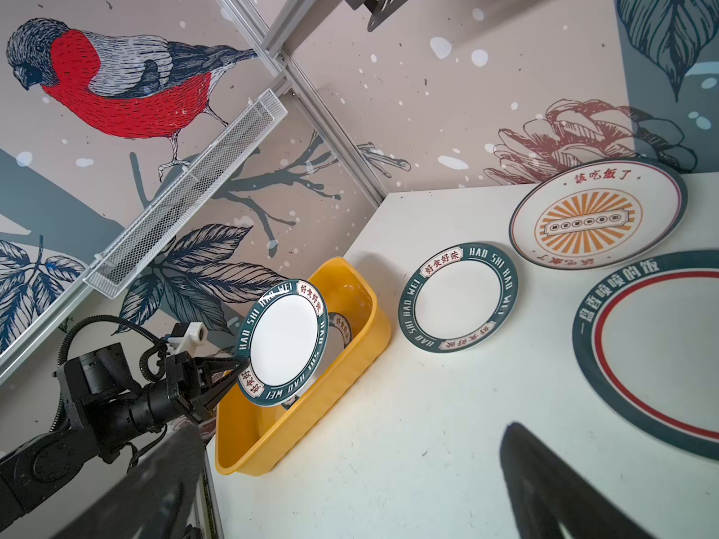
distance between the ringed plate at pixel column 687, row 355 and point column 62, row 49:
90.5 centimeters
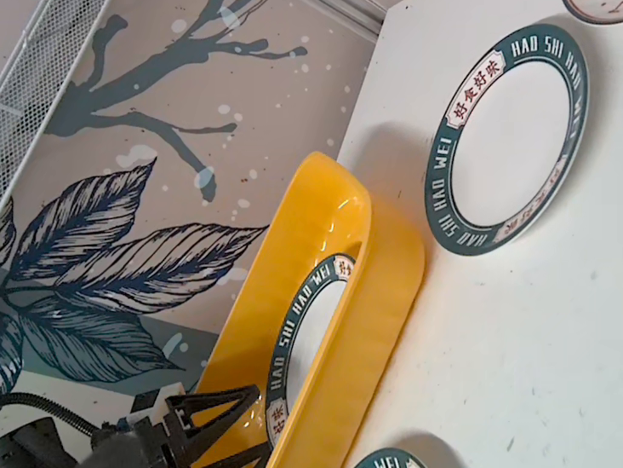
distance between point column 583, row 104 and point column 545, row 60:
7.7 centimeters
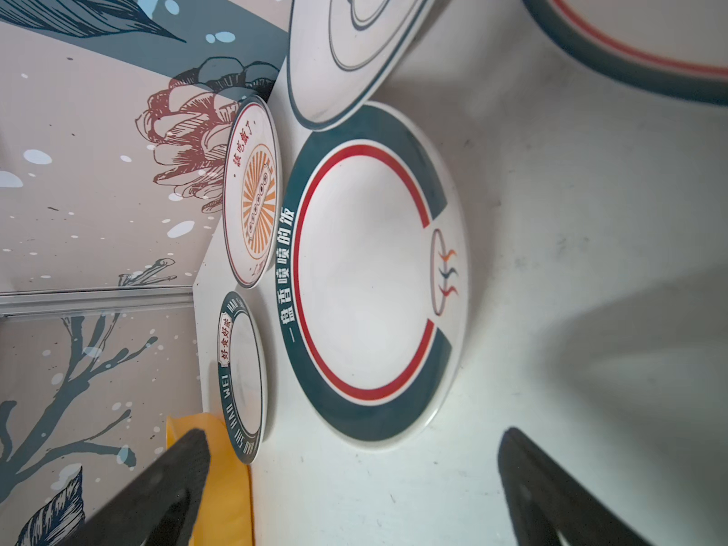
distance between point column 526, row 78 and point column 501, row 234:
5.3 centimeters
